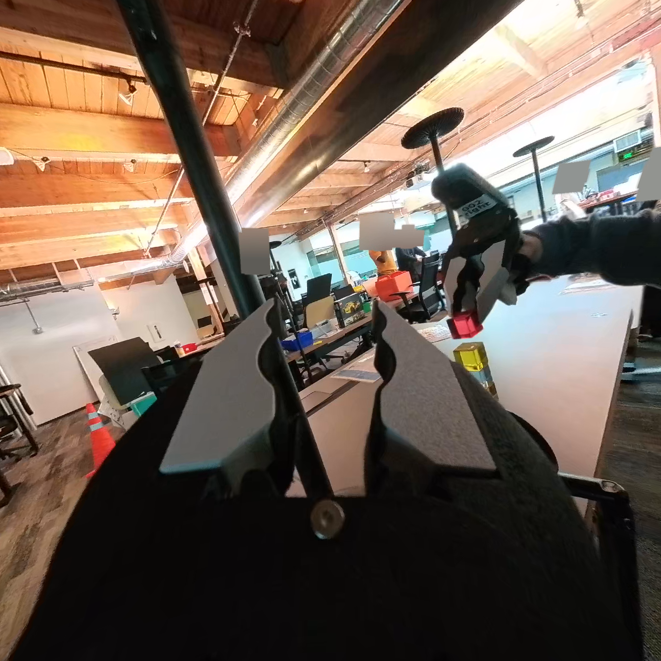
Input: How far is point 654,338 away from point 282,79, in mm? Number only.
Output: 3916
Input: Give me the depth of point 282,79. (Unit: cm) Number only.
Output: 274.7
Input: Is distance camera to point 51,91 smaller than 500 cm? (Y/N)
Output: Y.
